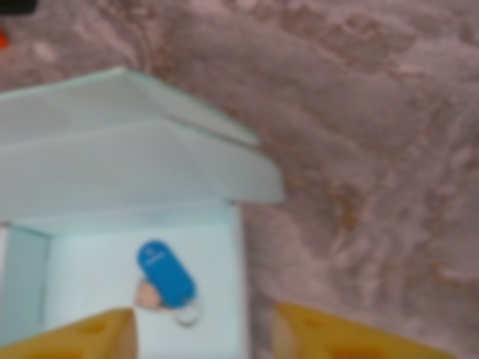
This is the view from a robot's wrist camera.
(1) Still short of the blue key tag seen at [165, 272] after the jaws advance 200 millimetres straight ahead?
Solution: No.
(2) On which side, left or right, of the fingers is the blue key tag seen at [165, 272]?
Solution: Left.
